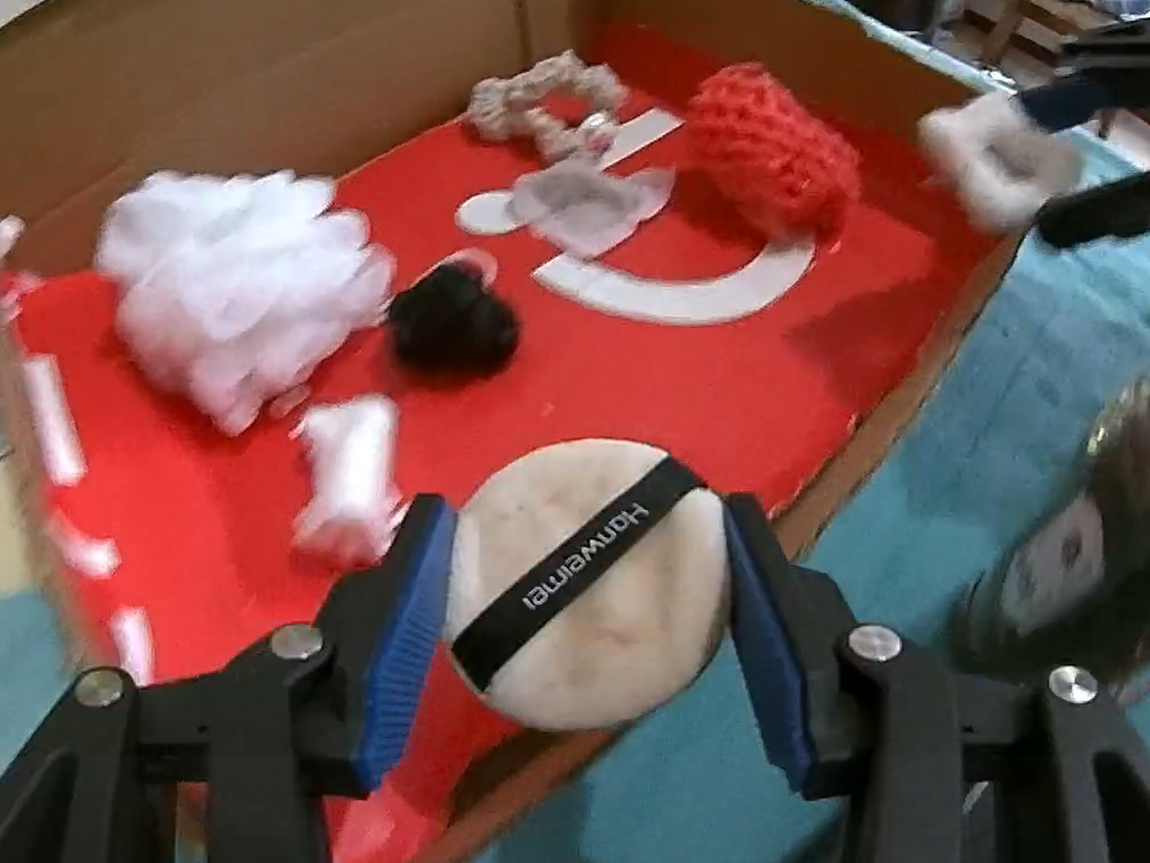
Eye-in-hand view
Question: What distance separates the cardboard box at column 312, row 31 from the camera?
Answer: Around 26.4 centimetres.

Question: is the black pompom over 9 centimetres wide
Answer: no

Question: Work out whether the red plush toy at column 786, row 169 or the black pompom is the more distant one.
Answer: I think the red plush toy.

